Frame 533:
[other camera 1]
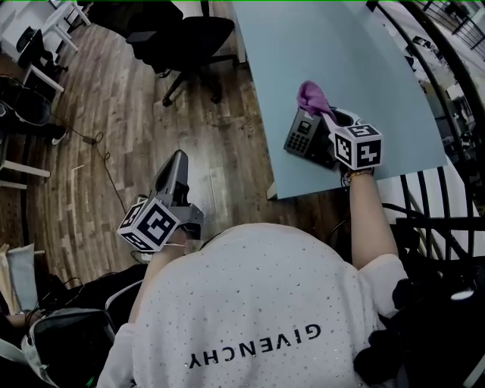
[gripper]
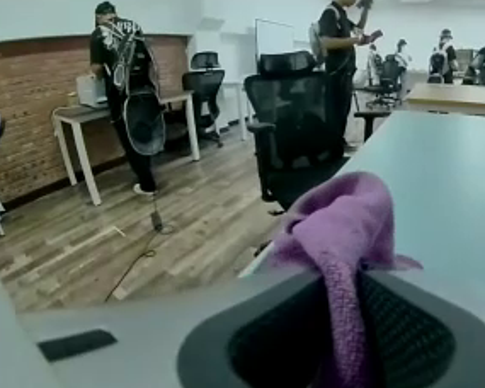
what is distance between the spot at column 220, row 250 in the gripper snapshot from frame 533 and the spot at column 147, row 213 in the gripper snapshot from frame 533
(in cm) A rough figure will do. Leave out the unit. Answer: 78
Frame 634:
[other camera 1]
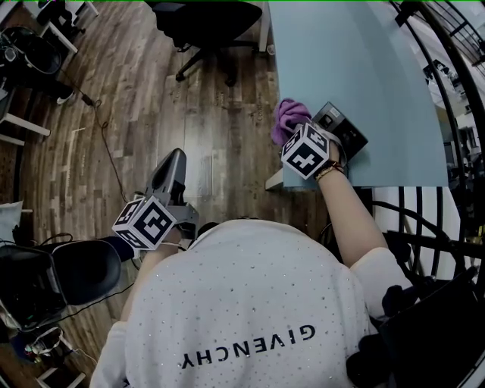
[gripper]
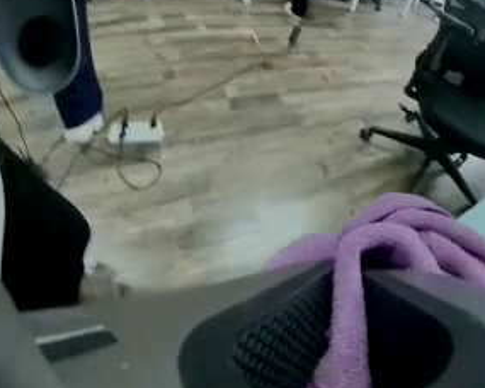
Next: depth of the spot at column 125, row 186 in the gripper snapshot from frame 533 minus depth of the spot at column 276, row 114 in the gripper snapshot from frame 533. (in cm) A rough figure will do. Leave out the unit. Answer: 118
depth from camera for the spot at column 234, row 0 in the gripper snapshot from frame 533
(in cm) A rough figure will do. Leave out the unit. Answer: 324
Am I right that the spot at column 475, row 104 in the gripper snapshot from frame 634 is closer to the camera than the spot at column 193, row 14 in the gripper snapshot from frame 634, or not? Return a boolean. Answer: True
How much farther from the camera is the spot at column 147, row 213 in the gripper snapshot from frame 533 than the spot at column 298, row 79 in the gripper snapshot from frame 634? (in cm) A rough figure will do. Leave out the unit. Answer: 66
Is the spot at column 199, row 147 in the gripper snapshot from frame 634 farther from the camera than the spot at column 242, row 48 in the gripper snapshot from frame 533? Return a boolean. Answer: False
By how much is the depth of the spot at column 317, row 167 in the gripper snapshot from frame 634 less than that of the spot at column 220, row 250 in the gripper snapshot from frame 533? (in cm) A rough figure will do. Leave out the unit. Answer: 46
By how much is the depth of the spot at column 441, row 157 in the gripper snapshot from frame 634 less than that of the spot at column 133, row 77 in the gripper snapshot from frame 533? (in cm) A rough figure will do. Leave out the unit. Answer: 94
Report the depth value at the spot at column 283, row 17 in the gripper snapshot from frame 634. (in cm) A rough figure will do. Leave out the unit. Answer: 175
